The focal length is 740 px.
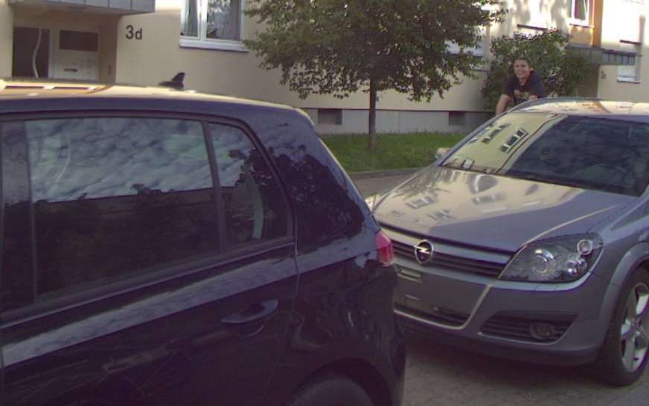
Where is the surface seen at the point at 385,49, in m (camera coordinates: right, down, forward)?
(1.05, -2.54, 12.85)

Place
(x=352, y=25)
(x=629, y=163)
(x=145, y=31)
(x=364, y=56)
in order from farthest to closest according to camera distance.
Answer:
(x=145, y=31) > (x=364, y=56) > (x=352, y=25) > (x=629, y=163)

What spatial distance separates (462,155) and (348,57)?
686 cm

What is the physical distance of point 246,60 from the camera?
15.2 meters

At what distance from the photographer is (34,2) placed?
11907mm

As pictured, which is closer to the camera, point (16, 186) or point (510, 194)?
point (16, 186)

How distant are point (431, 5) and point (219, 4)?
5261 millimetres

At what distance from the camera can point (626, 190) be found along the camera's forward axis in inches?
180

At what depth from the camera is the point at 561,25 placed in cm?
2366

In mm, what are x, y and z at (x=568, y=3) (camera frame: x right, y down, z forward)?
(7601, -6043, 23839)

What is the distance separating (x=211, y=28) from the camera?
1500 centimetres

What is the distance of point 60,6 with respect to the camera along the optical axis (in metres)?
12.5

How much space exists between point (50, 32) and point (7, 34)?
1189mm

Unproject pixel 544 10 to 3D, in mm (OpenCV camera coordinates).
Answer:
(6600, -5637, 22940)

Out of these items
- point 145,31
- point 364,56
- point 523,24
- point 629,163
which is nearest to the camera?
point 629,163

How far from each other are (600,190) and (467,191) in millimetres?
732

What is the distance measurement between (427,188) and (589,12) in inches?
924

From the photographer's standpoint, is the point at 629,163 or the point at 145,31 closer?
the point at 629,163

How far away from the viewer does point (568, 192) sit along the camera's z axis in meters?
4.56

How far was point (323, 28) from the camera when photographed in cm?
1188

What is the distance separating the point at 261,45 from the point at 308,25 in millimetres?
1734

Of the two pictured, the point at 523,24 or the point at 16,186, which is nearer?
the point at 16,186

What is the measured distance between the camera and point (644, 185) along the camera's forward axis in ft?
15.2
